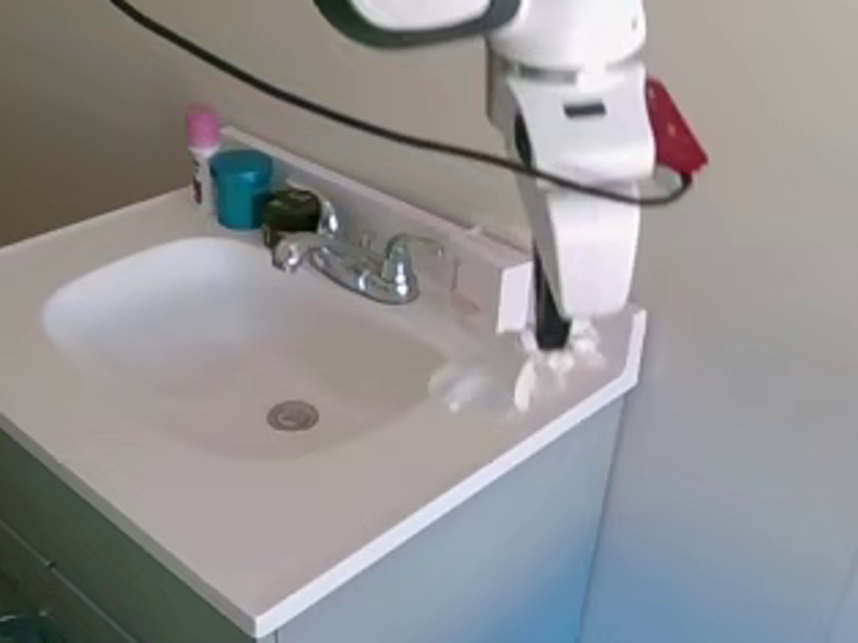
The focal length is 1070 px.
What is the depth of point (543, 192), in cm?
56.0
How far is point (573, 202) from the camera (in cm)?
55.7
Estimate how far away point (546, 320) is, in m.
0.704
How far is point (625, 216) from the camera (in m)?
0.559
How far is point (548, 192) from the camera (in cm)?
55.8
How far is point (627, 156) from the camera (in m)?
0.544
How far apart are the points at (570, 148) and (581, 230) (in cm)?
4.3
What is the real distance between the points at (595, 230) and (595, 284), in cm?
3.2
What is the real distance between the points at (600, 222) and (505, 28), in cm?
11.0
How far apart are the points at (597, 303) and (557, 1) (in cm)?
15.8
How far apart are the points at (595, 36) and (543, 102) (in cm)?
4.1
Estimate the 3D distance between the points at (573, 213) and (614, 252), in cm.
3.2
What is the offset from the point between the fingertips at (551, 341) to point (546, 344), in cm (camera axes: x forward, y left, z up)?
-0.8, 0.5, -0.2
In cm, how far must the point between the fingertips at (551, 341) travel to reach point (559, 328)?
2.2
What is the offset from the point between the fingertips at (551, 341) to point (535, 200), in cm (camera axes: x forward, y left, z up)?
-10.0, 2.3, 7.7
